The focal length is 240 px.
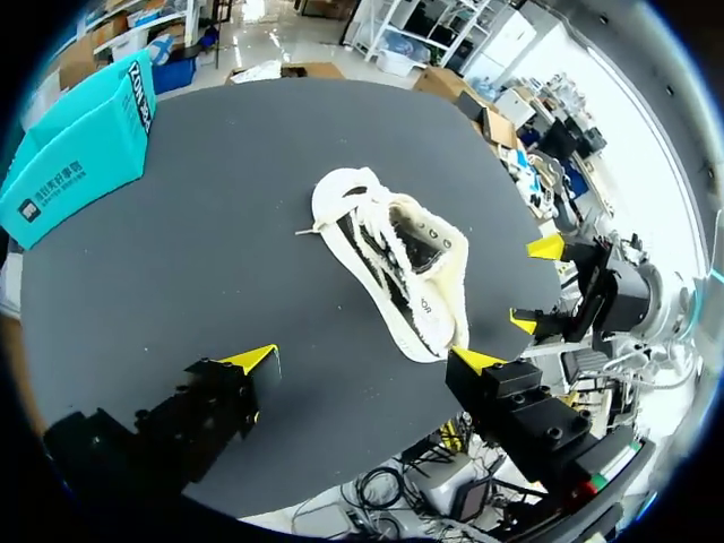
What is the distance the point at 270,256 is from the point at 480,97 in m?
1.741

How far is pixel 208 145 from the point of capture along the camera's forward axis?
0.267 meters

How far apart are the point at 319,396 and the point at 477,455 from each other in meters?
1.500

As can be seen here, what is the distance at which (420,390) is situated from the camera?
0.260 meters

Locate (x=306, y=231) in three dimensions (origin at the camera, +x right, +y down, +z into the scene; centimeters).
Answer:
(-6.9, -4.0, 27.7)

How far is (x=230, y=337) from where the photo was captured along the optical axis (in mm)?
207

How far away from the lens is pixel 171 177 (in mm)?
231

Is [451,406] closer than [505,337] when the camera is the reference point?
Yes

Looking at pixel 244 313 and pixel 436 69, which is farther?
pixel 436 69

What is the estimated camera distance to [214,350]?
0.196m

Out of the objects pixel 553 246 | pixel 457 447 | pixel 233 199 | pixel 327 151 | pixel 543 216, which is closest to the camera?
pixel 553 246

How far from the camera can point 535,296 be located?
1.357 ft

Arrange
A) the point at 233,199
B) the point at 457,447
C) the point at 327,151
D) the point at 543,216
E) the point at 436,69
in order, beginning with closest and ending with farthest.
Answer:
the point at 233,199 < the point at 327,151 < the point at 457,447 < the point at 543,216 < the point at 436,69

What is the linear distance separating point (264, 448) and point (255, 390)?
18.0cm

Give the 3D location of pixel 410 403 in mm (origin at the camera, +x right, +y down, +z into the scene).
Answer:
(55, 166, 249)

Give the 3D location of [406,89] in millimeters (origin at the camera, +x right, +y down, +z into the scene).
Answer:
(118, -492, 531)

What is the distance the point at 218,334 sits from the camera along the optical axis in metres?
0.203

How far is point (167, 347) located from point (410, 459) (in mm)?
1080

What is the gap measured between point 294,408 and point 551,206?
5.003 feet

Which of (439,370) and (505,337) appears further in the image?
(505,337)

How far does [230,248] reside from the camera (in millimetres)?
237

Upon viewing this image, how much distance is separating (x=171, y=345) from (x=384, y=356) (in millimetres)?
238

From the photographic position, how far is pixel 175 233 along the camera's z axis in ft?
0.707
